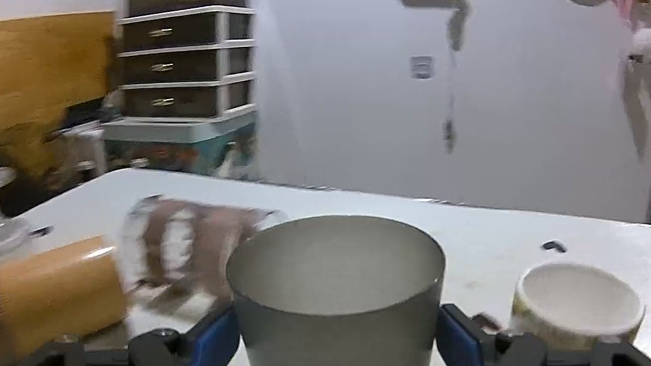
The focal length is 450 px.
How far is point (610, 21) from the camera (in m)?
0.876
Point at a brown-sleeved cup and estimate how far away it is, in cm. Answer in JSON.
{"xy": [32, 300], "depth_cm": 24.4}
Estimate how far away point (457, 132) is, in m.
1.107
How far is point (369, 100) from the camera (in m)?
1.149
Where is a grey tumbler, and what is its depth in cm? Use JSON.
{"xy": [349, 325], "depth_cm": 10.2}
